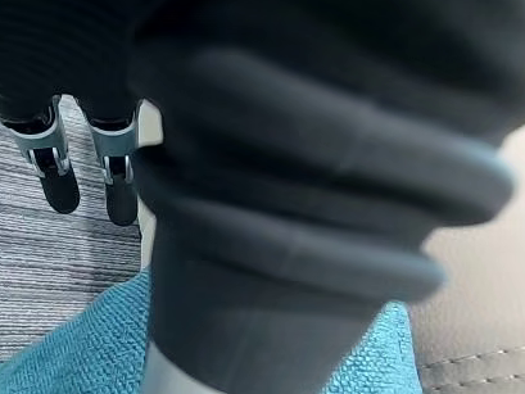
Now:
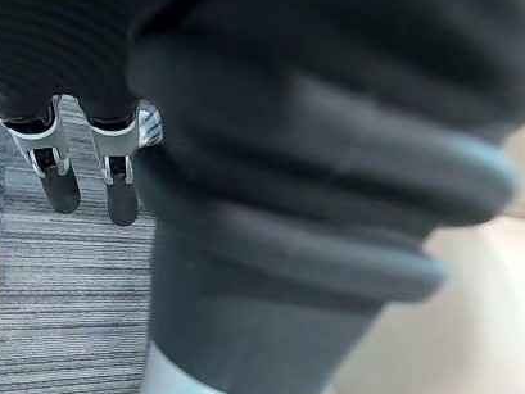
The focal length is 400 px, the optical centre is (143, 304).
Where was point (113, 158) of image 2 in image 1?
on the gripper
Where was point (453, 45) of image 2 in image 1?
on the gripper
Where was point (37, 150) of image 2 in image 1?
on the gripper
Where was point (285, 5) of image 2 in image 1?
on the gripper
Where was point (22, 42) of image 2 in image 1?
on the gripper
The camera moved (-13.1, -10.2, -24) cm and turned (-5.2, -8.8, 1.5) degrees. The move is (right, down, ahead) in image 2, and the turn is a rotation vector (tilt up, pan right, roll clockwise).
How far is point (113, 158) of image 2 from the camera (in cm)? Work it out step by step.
Match in image 1: it moves with the camera, so can't triangulate
Depth ≈ 16.9 cm
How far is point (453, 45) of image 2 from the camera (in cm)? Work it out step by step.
Match in image 1: it moves with the camera, so can't triangulate
Depth ≈ 4.2 cm
